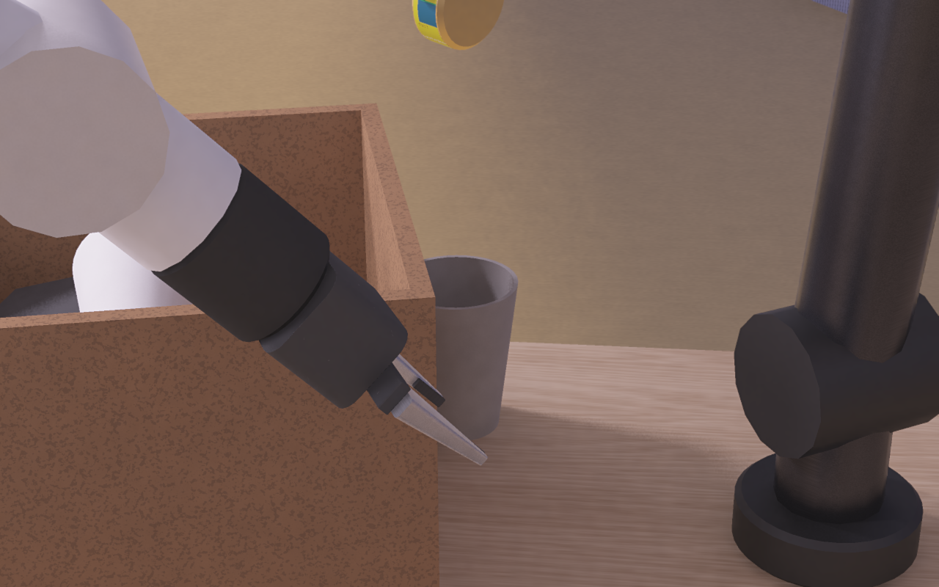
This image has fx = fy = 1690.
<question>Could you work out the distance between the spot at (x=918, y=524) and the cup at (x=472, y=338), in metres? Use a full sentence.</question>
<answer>The cup at (x=472, y=338) lies at a distance from the spot at (x=918, y=524) of about 0.31m.</answer>
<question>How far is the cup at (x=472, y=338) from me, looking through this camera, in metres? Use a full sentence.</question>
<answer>The depth at the cup at (x=472, y=338) is 1.13m.</answer>
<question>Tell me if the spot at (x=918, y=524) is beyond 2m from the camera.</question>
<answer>no</answer>
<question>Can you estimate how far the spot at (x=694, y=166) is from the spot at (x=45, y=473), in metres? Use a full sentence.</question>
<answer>The distance of the spot at (x=45, y=473) from the spot at (x=694, y=166) is about 2.62m.</answer>
